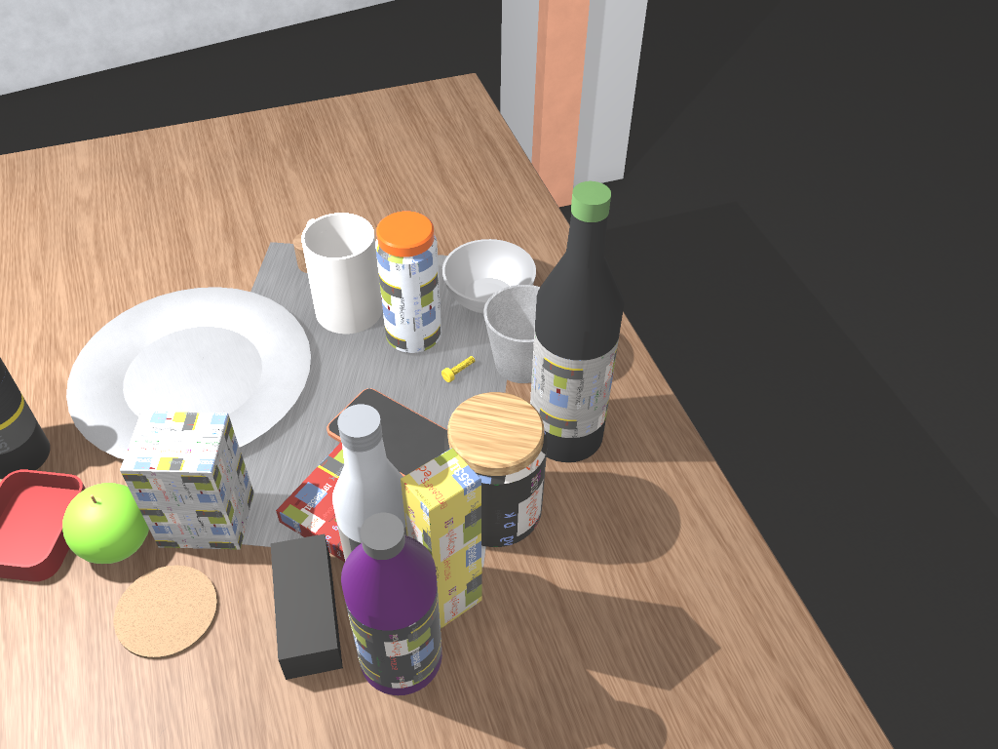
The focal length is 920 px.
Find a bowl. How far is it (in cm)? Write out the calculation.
Location: (485, 270)
Endpoints: (449, 291), (524, 250)
Apparent size = √((524 - 449)² + (291 - 250)²) = 85 px
Physical size ≈ 9.8 cm
Distance from the camera = focal length × physical size / apparent size = 920 × 9.8 / 85 = 106.1 cm
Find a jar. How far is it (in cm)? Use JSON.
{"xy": [503, 461], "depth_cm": 76.0}
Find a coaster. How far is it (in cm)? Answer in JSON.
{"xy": [166, 611], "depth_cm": 80.0}
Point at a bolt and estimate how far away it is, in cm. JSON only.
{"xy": [452, 372], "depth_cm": 97.9}
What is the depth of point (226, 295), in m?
1.049
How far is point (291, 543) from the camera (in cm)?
80.8
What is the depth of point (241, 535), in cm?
84.6
